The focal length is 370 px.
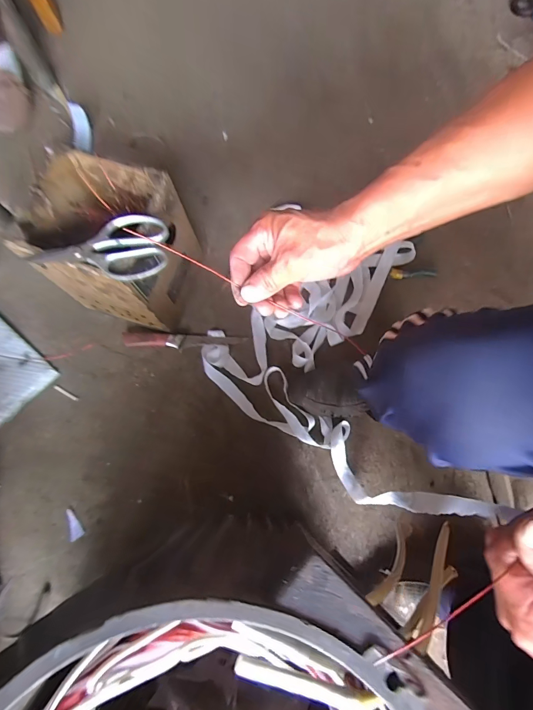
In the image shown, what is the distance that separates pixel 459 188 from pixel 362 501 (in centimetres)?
51.1

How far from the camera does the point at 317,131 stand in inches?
33.28

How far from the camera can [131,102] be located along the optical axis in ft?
3.127

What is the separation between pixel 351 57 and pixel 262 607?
1.186 metres

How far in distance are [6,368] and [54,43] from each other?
816 millimetres

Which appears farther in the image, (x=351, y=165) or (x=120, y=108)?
(x=120, y=108)

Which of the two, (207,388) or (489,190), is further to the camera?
(207,388)

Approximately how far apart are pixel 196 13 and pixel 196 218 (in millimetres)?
711

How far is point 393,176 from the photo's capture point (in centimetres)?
30.2

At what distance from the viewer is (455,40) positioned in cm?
93.1

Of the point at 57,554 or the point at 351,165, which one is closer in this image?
the point at 57,554

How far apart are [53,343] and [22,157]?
0.487m

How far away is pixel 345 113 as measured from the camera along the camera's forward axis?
0.869 metres

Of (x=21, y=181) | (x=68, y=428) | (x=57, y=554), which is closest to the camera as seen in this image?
(x=57, y=554)

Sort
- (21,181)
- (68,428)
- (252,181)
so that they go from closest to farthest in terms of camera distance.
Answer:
(68,428) → (252,181) → (21,181)

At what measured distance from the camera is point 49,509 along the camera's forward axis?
673 millimetres

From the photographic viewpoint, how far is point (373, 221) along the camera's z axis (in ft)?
1.016

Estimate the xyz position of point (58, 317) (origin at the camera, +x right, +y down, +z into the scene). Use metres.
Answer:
(-0.416, -0.075, 0.766)

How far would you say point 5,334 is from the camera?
76.3 centimetres

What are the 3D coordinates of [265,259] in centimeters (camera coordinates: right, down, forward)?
(0.0, -8.9, 34.8)

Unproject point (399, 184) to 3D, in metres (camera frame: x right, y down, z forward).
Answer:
(0.111, -0.141, 0.301)

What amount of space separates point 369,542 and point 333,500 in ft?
0.305

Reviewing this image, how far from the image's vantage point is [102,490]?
68.7 centimetres
